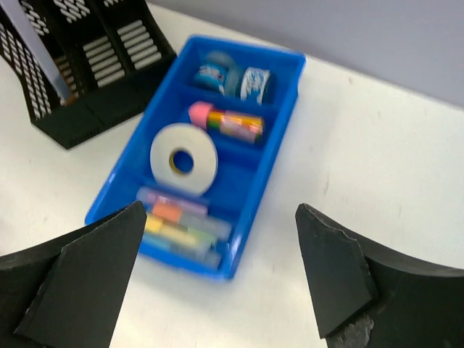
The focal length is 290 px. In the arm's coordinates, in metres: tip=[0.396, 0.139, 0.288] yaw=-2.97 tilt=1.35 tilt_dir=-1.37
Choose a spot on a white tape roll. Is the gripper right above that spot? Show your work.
White tape roll: pixel (187, 138)
Going straight down, the gripper lands at: (249, 277)
Error right in the image ~ -0.081 m
Error up in the image ~ 0.179 m
Image right, in the arm's axes = (cos(yaw), sin(yaw)) = (cos(-2.97), sin(-2.97)) = (-0.985, -0.171)
Image up, in the arm's axes = (-sin(yaw), cos(yaw)) = (0.171, -0.985)
Move = error right * image right + error up * image up = -0.081 * (-0.985, -0.171) + 0.179 * (0.171, -0.985) = (0.110, -0.162) m
Target = tip + move = (0.396, 0.139) + (0.110, -0.162) = (0.506, -0.023) m
Distance to move = sqrt(0.110**2 + (-0.162)**2) = 0.196 m
Lined up (within 0.02 m)? 0.196 >= 0.02, so no
